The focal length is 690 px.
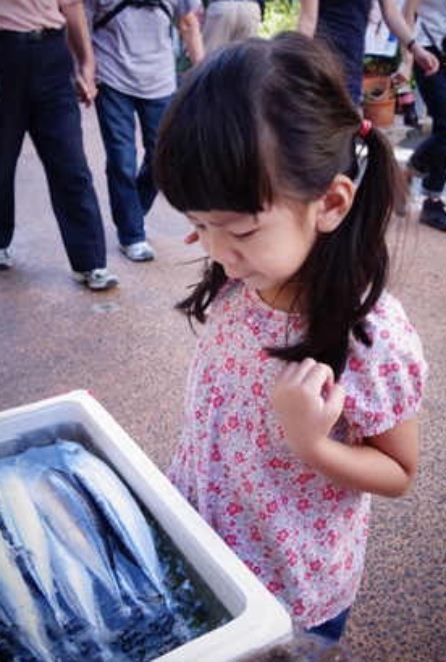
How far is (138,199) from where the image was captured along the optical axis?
13.4 feet

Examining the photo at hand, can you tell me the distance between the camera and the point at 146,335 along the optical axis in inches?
131

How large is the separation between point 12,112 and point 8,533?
2782 mm

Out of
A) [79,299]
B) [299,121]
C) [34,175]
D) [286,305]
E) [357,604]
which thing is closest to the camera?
[299,121]

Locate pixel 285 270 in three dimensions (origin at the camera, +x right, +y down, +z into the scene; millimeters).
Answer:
(97, -95, 1070)

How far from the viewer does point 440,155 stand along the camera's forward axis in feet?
14.7

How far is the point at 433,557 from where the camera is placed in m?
2.04

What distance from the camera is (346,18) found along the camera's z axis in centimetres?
383

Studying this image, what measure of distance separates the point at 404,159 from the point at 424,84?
6.63 ft

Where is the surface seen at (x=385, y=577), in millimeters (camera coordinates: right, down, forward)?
(461, 697, 1972)

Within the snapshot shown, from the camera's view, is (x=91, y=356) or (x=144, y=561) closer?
(x=144, y=561)

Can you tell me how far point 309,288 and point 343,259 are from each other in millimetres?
75

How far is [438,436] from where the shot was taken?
2603mm

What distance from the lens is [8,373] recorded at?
2985mm

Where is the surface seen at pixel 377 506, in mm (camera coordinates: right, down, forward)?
(502, 569, 2252)

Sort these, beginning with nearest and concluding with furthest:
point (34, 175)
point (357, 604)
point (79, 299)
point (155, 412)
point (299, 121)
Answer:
point (299, 121) < point (357, 604) < point (155, 412) < point (79, 299) < point (34, 175)

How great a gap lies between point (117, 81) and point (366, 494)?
10.3 feet

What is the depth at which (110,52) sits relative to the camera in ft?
12.5

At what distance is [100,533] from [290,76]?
78cm

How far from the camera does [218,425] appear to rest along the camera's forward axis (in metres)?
1.31

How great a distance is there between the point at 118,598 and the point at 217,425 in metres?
0.37

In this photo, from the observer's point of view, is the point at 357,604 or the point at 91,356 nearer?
the point at 357,604

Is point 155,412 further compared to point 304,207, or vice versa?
point 155,412
